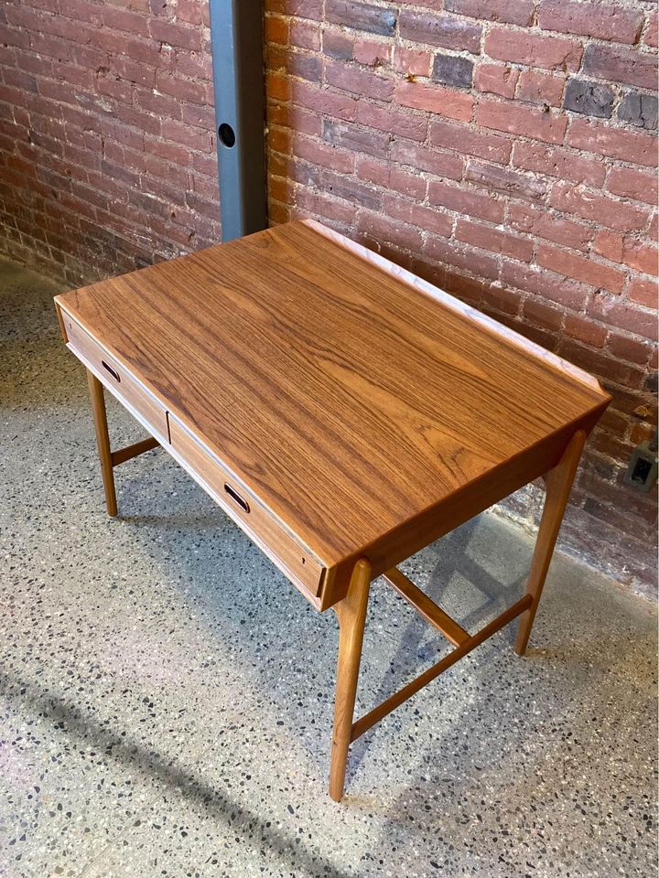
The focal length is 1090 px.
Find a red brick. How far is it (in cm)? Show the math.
Position in the image: (599, 208)
Edge pixels: (551, 193), (646, 223)
Apparent size = √((646 − 551)² + (223 − 193)²) = 100 px
Actual size ≈ 19.9 cm
Distance from the camera = focal length × actual size / apparent size = 1090 × 19.9 / 100 = 216.9 cm
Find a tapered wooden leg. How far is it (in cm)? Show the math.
Position in the image: (348, 669)
Edge pixels: (335, 801), (362, 558)
Apparent size = √((362 − 335)² + (801 − 558)²) = 244 px
Actual size ≈ 42.2 cm
Distance from the camera = focal length × actual size / apparent size = 1090 × 42.2 / 244 = 188.5 cm
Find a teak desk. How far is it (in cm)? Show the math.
Position in the image: (335, 417)
Edge pixels: (92, 284), (555, 540)
Apparent size = √((555 − 92)² + (540 − 284)²) = 529 px
Actual size ≈ 99.2 cm
Distance from the camera = focal length × actual size / apparent size = 1090 × 99.2 / 529 = 204.4 cm
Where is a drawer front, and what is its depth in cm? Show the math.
Position in the image: (246, 511)
Edge pixels: (169, 412), (319, 592)
Apparent size = √((319 − 169)² + (592 − 412)²) = 234 px
Actual size ≈ 40.3 cm
Distance from the camera = focal length × actual size / apparent size = 1090 × 40.3 / 234 = 187.7 cm
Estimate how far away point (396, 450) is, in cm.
190.1
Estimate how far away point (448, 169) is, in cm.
236.4
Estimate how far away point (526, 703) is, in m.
2.32
